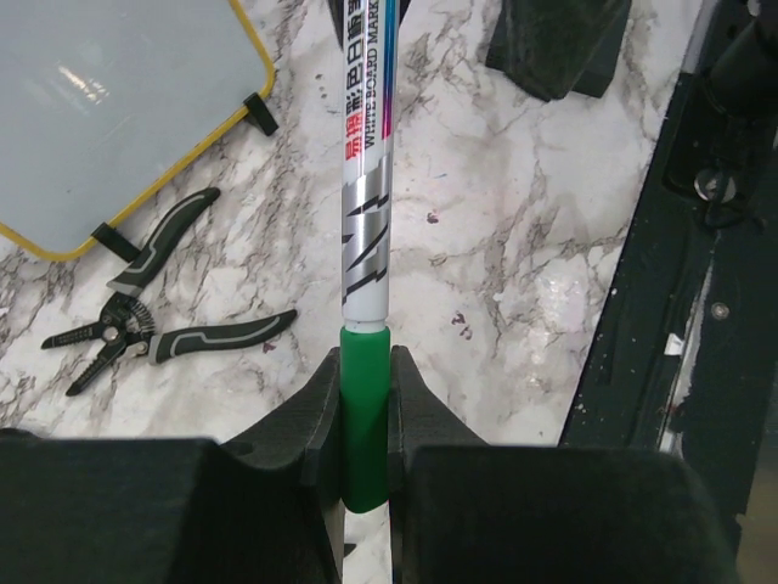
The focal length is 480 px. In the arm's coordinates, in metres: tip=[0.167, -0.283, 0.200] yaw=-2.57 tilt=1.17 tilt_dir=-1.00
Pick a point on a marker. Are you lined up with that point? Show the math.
Marker: pixel (371, 21)
Spot straight below the gripper: (371, 358)
Error right in the picture ≈ 0.003 m
Error up in the picture ≈ 0.047 m
Picture right, in the arm's axes = (cos(yaw), sin(yaw)) = (cos(-2.57), sin(-2.57)) = (-0.841, -0.541)
Picture up, in the arm's axes = (-sin(yaw), cos(yaw)) = (0.541, -0.841)
Move = error right × picture right + error up × picture up = 0.003 × (-0.841, -0.541) + 0.047 × (0.541, -0.841) = (0.023, -0.041) m
New position = tip + move = (0.167, -0.283) + (0.023, -0.041) = (0.190, -0.324) m
Length of the move = √(0.023² + (-0.041)²) = 0.047 m
Lined up (within 0.02 m)? 0.047 ≥ 0.02, so no
